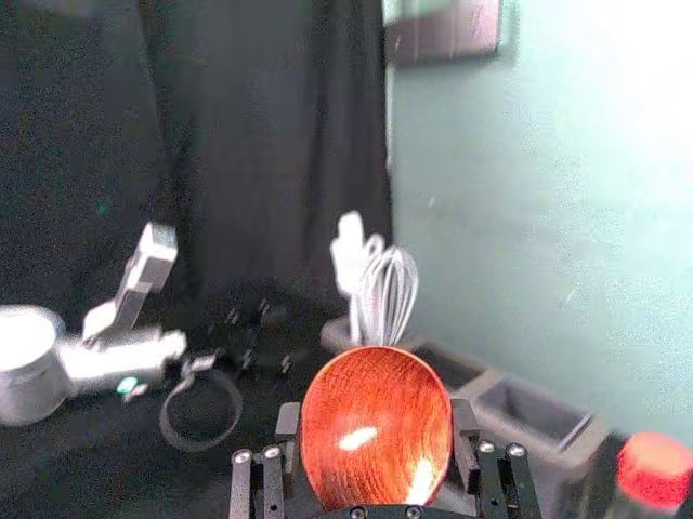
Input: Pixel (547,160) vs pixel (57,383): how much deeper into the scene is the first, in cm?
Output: 37.8 centimeters
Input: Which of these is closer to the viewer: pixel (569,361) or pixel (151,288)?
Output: Pixel (151,288)
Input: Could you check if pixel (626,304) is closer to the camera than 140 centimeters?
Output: Yep
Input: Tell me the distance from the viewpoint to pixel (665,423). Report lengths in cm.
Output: 72.5 centimeters
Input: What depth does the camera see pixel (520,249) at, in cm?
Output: 83.7 centimeters
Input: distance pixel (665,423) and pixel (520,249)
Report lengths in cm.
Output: 38.2 centimeters
